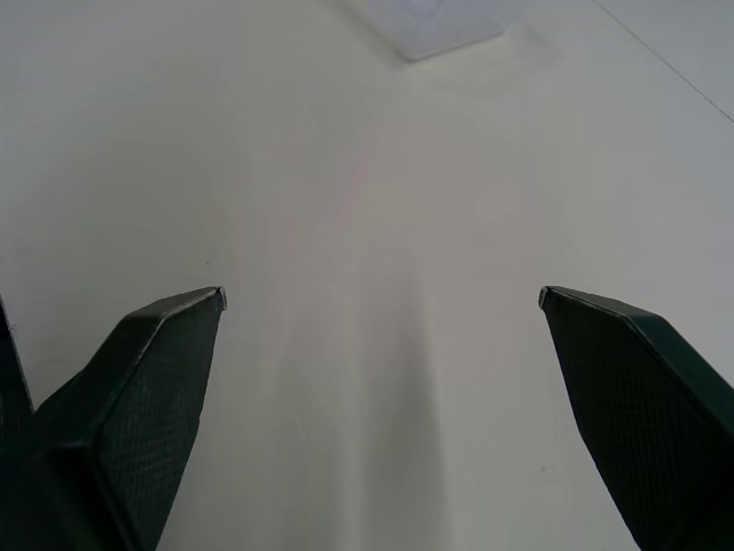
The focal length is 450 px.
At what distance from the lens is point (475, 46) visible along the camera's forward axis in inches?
10.37

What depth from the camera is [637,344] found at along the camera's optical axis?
67 millimetres

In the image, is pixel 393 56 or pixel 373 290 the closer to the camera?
pixel 373 290

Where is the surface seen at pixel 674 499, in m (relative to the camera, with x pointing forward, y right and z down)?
(0.060, 0.042, 0.031)

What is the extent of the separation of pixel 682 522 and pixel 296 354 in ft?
0.334

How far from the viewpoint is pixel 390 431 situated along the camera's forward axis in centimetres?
13.5

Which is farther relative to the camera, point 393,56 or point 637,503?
point 393,56

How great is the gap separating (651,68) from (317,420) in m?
0.334

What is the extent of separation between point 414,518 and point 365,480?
0.056ft

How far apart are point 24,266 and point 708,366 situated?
0.168 m

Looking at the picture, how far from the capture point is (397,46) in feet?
0.798

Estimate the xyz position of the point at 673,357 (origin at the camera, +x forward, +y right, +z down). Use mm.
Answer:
(63, 43, 12)

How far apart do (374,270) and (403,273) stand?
11 millimetres

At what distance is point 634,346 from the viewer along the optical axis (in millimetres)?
68

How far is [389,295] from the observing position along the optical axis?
16.0 centimetres

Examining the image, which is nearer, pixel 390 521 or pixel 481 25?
pixel 390 521

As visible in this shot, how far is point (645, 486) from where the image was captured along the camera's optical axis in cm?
6.6

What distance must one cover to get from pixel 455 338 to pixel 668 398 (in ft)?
0.313

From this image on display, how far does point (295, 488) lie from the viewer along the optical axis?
11.9cm

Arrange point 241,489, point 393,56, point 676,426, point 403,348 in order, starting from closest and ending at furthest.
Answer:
point 676,426, point 241,489, point 403,348, point 393,56

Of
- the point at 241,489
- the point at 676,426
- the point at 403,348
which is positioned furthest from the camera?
the point at 403,348

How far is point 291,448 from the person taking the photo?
124mm

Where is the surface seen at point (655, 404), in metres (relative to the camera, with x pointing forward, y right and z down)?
(0.064, 0.042, 0.019)
